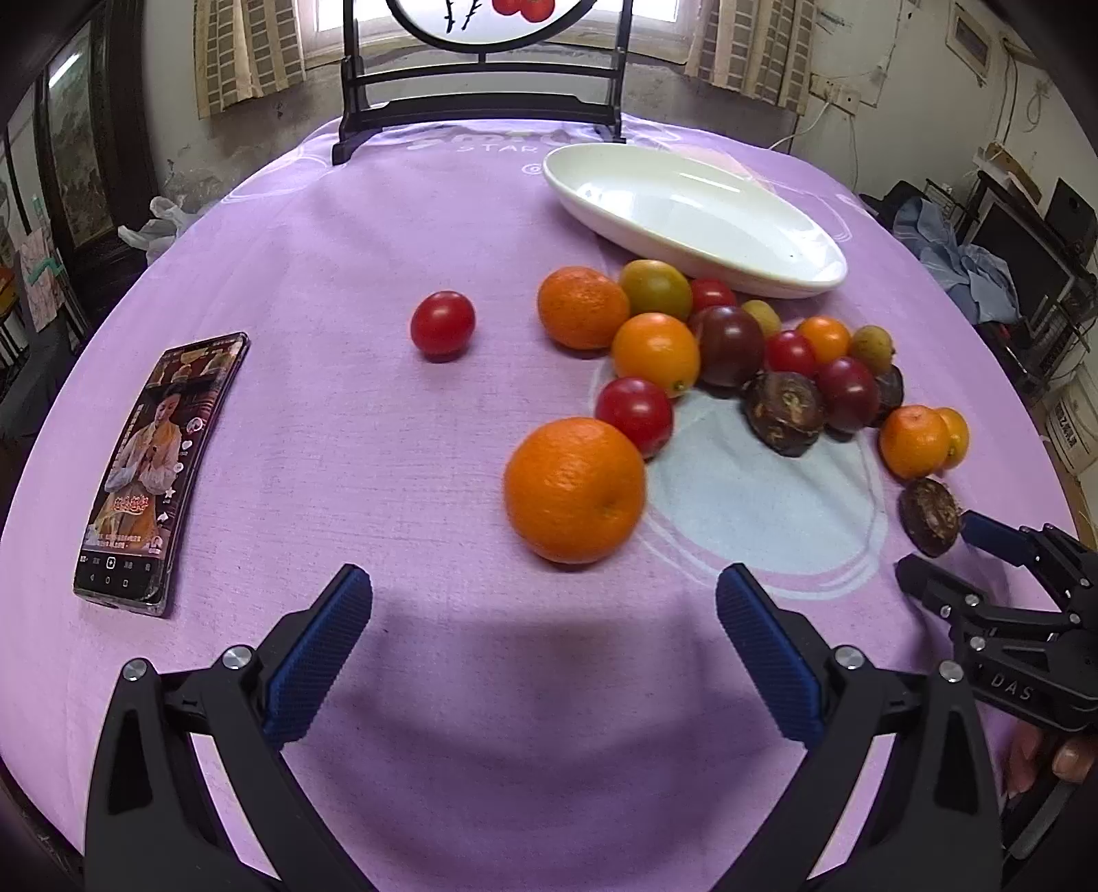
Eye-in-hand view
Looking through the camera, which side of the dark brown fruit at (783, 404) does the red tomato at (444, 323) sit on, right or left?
left
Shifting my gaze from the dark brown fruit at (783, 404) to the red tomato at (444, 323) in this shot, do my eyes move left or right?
left
